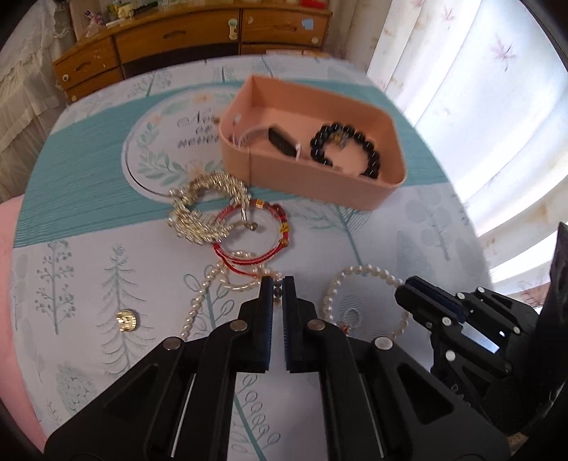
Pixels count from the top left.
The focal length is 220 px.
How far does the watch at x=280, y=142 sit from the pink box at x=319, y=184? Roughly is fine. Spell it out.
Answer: Six centimetres.
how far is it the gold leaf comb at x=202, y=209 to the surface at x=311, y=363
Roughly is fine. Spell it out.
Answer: Sixteen centimetres.
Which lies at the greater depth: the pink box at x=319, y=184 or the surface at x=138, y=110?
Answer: The surface at x=138, y=110.
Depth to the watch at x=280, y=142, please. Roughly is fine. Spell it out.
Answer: Twenty-one centimetres.
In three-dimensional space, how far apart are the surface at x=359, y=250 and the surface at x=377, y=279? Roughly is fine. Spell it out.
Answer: Three centimetres.
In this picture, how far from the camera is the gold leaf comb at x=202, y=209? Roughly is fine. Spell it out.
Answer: Nineteen centimetres.
